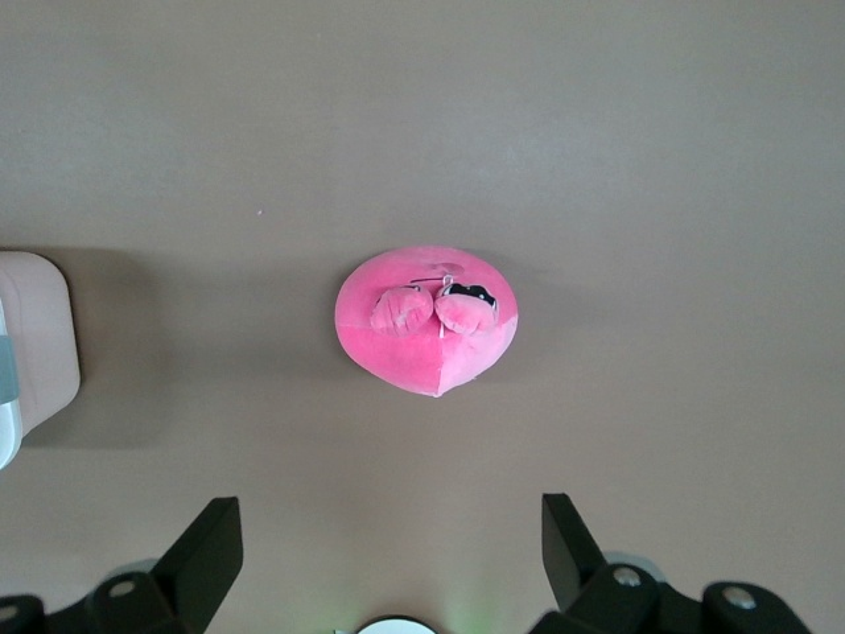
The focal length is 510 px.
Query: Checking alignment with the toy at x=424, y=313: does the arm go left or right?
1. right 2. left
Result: 1.
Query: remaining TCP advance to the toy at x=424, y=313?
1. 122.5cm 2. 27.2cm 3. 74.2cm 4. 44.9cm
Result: 2.
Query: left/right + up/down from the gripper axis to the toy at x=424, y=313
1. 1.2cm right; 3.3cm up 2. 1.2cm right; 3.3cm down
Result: 1.
